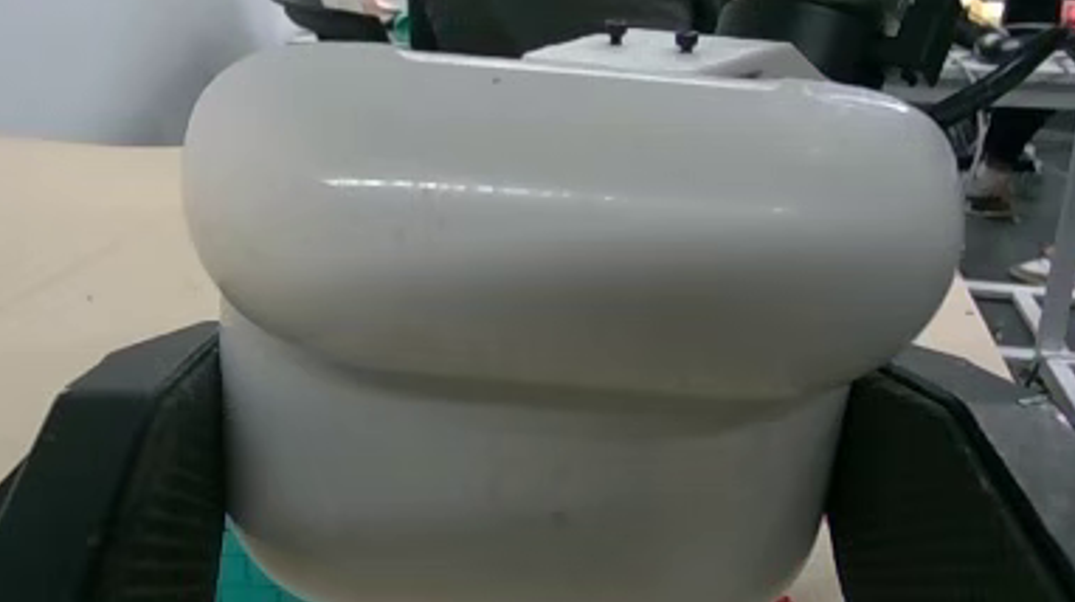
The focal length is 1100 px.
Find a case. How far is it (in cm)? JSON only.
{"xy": [575, 333], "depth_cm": 7.5}
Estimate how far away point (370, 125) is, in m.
0.07
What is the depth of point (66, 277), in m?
0.52
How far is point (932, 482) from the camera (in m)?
0.08
